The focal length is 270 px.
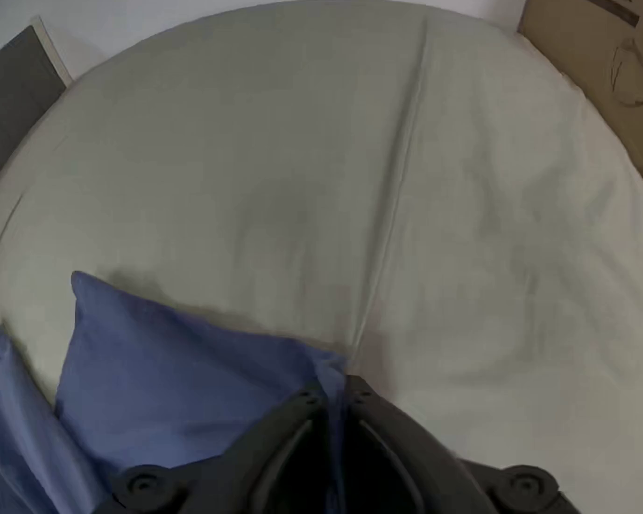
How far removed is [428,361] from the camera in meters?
0.105

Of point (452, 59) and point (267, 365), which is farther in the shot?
point (452, 59)

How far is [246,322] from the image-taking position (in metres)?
0.118

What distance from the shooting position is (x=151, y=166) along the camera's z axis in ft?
0.575

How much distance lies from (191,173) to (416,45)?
32.0 centimetres

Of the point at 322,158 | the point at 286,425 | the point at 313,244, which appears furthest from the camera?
the point at 322,158

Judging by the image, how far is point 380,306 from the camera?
0.117m

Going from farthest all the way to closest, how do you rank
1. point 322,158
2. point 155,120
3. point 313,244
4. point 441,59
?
point 441,59 → point 155,120 → point 322,158 → point 313,244

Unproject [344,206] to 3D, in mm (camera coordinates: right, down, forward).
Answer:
(13, -27, 142)

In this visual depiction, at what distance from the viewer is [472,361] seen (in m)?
0.103

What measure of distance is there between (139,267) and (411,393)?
16.0 centimetres

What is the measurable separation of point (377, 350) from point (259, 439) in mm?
63

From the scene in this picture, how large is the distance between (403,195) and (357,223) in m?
0.034

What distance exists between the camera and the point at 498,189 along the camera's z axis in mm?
145

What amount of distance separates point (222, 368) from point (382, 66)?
0.961 feet

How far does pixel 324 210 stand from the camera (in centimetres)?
14.2

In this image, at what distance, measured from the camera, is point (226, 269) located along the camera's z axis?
130mm

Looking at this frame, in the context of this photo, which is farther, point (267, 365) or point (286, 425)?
point (267, 365)

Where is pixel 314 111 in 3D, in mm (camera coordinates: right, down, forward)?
(-7, -112, 186)

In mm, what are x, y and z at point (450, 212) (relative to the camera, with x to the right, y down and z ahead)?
(73, -26, 138)

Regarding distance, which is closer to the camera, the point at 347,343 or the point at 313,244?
the point at 347,343

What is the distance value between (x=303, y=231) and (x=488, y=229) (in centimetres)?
10.5

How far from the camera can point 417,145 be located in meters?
0.163
